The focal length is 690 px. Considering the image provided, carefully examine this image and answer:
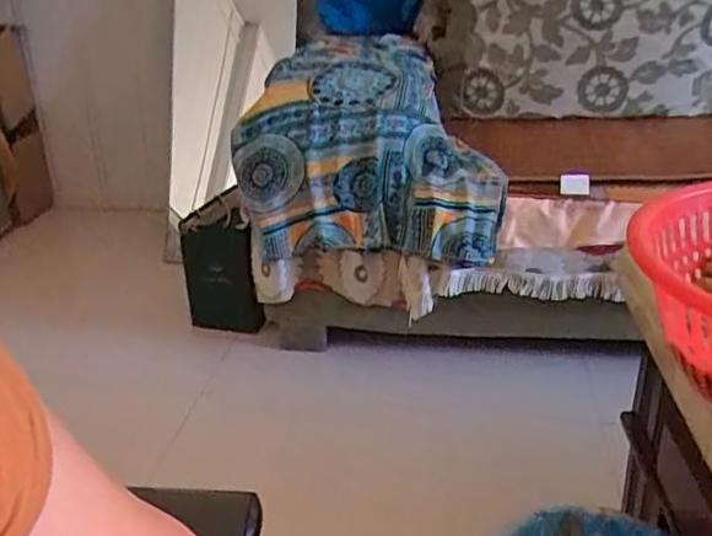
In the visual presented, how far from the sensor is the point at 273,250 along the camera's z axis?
52.56 inches

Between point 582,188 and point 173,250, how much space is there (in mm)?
1195

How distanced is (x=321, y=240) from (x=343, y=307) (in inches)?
6.38

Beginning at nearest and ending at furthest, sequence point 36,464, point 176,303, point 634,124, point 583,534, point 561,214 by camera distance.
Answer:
point 36,464, point 583,534, point 561,214, point 634,124, point 176,303

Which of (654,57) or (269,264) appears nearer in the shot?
(269,264)

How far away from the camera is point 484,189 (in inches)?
49.73

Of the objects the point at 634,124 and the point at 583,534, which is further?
the point at 634,124

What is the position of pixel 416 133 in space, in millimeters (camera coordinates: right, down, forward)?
(108, -240, 1226)

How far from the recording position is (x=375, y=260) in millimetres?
1305

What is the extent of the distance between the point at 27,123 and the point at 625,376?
1.728 m

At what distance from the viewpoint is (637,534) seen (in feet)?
2.434

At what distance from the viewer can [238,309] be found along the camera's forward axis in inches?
60.76

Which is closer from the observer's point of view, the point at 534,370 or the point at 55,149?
the point at 534,370

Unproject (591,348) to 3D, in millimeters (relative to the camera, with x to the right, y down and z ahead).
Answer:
(478, 164, 1398)

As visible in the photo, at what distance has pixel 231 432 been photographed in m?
1.833

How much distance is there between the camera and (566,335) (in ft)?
4.568

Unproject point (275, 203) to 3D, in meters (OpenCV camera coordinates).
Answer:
(-0.153, -0.123, 1.308)

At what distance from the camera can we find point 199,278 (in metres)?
1.582

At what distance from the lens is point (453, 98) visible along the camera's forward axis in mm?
1418

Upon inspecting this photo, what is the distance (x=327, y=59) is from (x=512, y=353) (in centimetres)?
72.1

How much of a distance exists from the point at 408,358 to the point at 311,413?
1.011ft

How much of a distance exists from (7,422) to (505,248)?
1101 millimetres

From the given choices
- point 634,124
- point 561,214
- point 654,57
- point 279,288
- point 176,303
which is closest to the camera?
point 561,214
